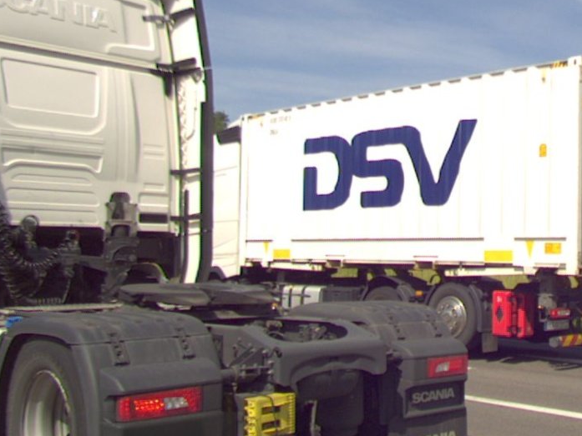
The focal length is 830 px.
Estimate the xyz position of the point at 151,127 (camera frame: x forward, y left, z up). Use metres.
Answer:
(8.24, 1.24, 0.82)

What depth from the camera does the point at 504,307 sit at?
10923 millimetres

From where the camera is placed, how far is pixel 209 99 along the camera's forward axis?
817 cm

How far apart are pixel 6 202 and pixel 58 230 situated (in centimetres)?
51

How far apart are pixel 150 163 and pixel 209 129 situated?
609 millimetres

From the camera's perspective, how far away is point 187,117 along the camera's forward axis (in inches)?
329

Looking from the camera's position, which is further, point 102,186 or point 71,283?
point 71,283

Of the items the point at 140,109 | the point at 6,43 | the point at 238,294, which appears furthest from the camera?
the point at 140,109

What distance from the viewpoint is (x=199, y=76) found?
8168 millimetres

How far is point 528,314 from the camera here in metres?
10.7

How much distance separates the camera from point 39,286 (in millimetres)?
8158

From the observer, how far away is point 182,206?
27.0ft

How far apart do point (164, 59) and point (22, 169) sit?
5.62 ft

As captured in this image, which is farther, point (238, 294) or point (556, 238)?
point (556, 238)

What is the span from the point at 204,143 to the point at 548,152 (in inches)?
182

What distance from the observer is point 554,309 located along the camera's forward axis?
1029 cm

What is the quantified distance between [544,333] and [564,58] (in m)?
3.43

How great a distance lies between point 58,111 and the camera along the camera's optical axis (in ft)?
25.3

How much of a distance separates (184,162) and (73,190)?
106 centimetres

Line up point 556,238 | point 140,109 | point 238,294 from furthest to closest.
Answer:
point 556,238, point 140,109, point 238,294

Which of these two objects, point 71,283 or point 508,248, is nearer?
point 71,283

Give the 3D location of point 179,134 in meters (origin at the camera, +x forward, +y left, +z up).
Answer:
(8.39, 1.01, 0.77)

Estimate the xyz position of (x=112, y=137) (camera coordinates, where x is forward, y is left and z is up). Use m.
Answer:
(7.96, 1.52, 0.70)
